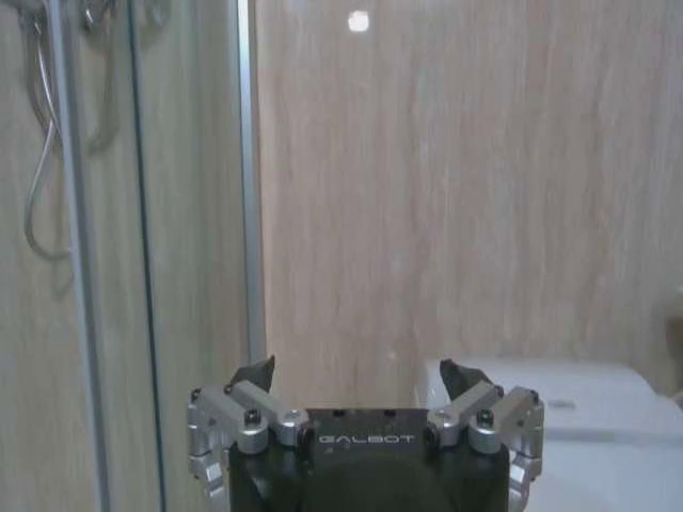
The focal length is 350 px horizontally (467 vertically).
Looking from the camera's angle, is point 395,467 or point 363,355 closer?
point 395,467

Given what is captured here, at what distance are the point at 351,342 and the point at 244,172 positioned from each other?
0.399 meters

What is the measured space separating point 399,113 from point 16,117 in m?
0.943

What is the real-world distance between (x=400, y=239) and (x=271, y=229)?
0.320 meters

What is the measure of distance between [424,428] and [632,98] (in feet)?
3.003

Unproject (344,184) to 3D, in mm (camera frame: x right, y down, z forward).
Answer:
(-4, -141, 834)

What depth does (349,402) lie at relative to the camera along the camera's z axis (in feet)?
2.833

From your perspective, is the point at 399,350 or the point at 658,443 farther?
the point at 399,350

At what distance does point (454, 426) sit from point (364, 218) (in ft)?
2.326

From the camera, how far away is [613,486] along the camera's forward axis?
1.590 ft

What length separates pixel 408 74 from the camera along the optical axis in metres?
0.775

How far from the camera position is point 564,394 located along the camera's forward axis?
24.24 inches

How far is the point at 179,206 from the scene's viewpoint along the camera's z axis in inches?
30.87

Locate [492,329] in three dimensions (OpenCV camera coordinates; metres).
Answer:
(0.351, 0.121, 0.824)

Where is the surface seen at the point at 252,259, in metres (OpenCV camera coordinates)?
(-0.231, -0.004, 0.855)

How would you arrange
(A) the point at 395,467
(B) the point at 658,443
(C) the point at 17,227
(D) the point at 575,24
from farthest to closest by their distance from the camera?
(C) the point at 17,227 → (D) the point at 575,24 → (B) the point at 658,443 → (A) the point at 395,467

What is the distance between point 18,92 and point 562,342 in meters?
1.398

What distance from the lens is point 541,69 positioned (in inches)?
29.51

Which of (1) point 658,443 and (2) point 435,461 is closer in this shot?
(2) point 435,461

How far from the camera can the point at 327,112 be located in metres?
0.813

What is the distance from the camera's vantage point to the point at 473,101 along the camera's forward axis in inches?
30.24

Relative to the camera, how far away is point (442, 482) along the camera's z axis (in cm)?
10.9

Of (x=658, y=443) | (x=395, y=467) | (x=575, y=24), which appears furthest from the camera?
(x=575, y=24)
